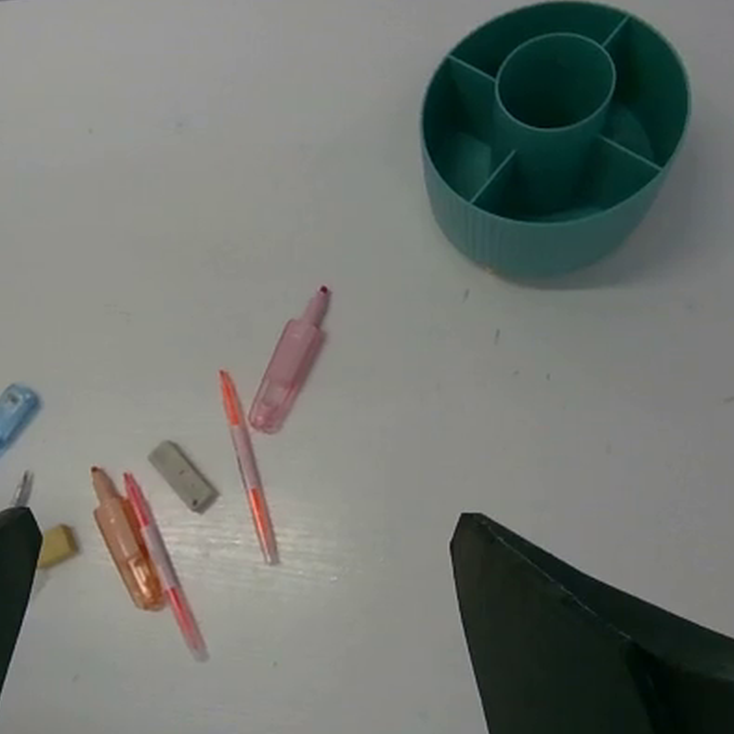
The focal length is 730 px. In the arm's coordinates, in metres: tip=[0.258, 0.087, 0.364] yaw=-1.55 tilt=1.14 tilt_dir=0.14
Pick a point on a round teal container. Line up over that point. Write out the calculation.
Round teal container: pixel (530, 225)
Spot straight below the gripper: (404, 596)
Gap right in the picture ≈ 0.089 m
Gap up in the picture ≈ 0.200 m
Picture right, in the arm's axes = (cos(yaw), sin(yaw)) = (cos(-1.55), sin(-1.55)) = (0.021, -1.000)
Picture up, in the arm's axes = (-sin(yaw), cos(yaw)) = (1.000, 0.021)
Move = gap right * picture right + gap up * picture up = 0.089 * (0.021, -1.000) + 0.200 * (1.000, 0.021) = (0.202, -0.085) m
New position = tip + move = (0.258, 0.087) + (0.202, -0.085) = (0.460, 0.002) m
Distance to move = sqrt(0.202^2 + (-0.085)^2) = 0.219 m
Already lined up (within 0.02 m)? 0.219 >= 0.02, so no
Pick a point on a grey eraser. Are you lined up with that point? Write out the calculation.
Grey eraser: pixel (183, 474)
Spot straight below the gripper: (404, 596)
Gap right in the picture ≈ -0.150 m
Gap up in the picture ≈ 0.085 m
Picture right, in the arm's axes = (cos(yaw), sin(yaw)) = (cos(-1.55), sin(-1.55)) = (0.021, -1.000)
Picture up, in the arm's axes = (-sin(yaw), cos(yaw)) = (1.000, 0.021)
Move = gap right * picture right + gap up * picture up = -0.150 * (0.021, -1.000) + 0.085 * (1.000, 0.021) = (0.082, 0.152) m
New position = tip + move = (0.258, 0.087) + (0.082, 0.152) = (0.340, 0.239) m
Distance to move = sqrt(0.082^2 + 0.152^2) = 0.173 m
Lined up (within 0.02 m)? 0.173 >= 0.02, so no
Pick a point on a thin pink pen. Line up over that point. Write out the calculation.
Thin pink pen: pixel (160, 554)
Spot straight below the gripper: (404, 596)
Gap right in the picture ≈ -0.168 m
Gap up in the picture ≈ 0.030 m
Picture right, in the arm's axes = (cos(yaw), sin(yaw)) = (cos(-1.55), sin(-1.55)) = (0.021, -1.000)
Picture up, in the arm's axes = (-sin(yaw), cos(yaw)) = (1.000, 0.021)
Move = gap right * picture right + gap up * picture up = -0.168 * (0.021, -1.000) + 0.030 * (1.000, 0.021) = (0.026, 0.169) m
New position = tip + move = (0.258, 0.087) + (0.026, 0.169) = (0.284, 0.256) m
Distance to move = sqrt(0.026^2 + 0.169^2) = 0.171 m
Already lined up (within 0.02 m)? 0.171 >= 0.02, so no
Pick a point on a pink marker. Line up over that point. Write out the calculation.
Pink marker: pixel (288, 368)
Spot straight below the gripper: (404, 596)
Gap right in the picture ≈ -0.072 m
Gap up in the picture ≈ 0.157 m
Picture right, in the arm's axes = (cos(yaw), sin(yaw)) = (cos(-1.55), sin(-1.55)) = (0.021, -1.000)
Picture up, in the arm's axes = (-sin(yaw), cos(yaw)) = (1.000, 0.021)
Move = gap right * picture right + gap up * picture up = -0.072 * (0.021, -1.000) + 0.157 * (1.000, 0.021) = (0.155, 0.075) m
New position = tip + move = (0.258, 0.087) + (0.155, 0.075) = (0.413, 0.162) m
Distance to move = sqrt(0.155^2 + 0.075^2) = 0.172 m
Already lined up (within 0.02 m)? 0.172 >= 0.02, so no
